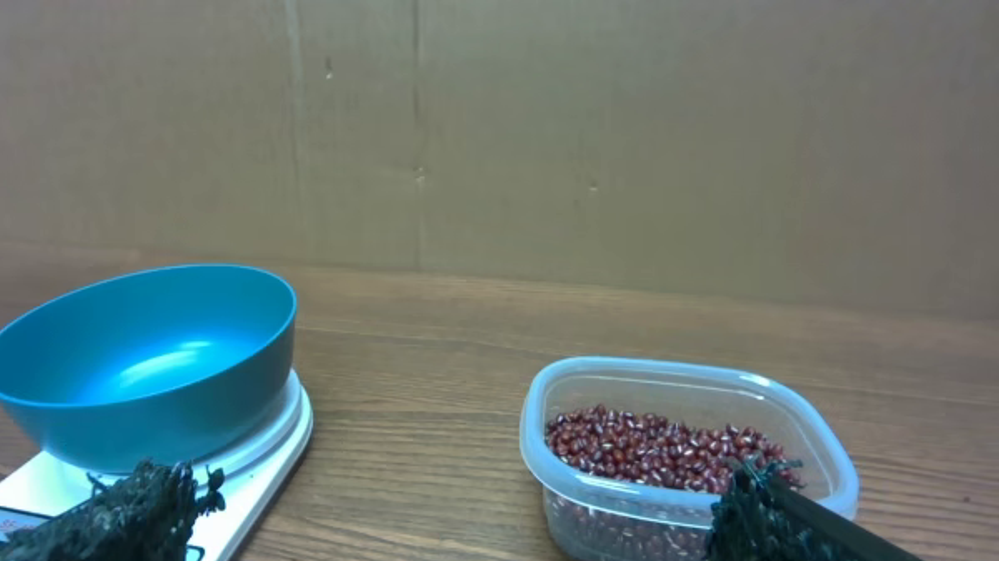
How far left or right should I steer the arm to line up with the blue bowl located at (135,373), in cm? Left by 23.0 cm.
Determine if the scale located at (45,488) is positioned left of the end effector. Yes.
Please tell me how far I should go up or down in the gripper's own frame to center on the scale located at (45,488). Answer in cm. Down by 15.6 cm.
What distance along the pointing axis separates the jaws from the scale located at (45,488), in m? 0.160 m.
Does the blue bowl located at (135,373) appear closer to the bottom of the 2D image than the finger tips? No.
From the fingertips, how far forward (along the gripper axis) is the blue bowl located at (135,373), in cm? 24.6 cm.
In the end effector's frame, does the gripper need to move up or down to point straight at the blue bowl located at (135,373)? Down.
